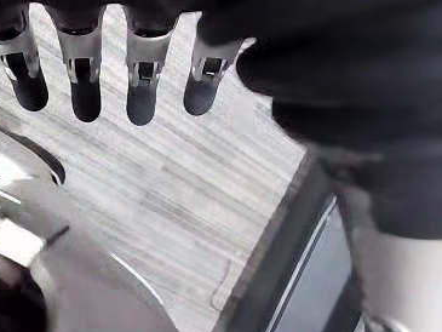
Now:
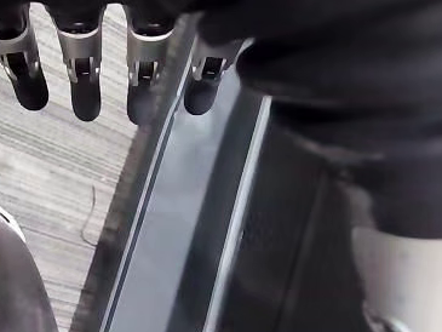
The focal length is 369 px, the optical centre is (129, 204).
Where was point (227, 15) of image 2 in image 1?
on the gripper
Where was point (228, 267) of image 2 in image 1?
out of view
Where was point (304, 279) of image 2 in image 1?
out of view
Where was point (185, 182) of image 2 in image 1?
[325, 281]
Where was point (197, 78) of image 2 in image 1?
on the gripper
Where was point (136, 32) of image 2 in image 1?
on the gripper
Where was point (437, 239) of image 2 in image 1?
on the gripper
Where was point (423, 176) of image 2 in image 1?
on the gripper
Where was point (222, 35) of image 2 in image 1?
on the gripper
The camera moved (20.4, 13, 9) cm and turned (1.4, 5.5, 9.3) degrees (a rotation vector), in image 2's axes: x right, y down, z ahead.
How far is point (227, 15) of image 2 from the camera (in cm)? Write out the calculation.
In image 1: it moves with the camera, so can't triangulate
Depth by eye ≈ 6.4 cm
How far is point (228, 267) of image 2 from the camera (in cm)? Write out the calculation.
In image 1: out of view, so can't triangulate
Depth by eye ≈ 59.2 cm
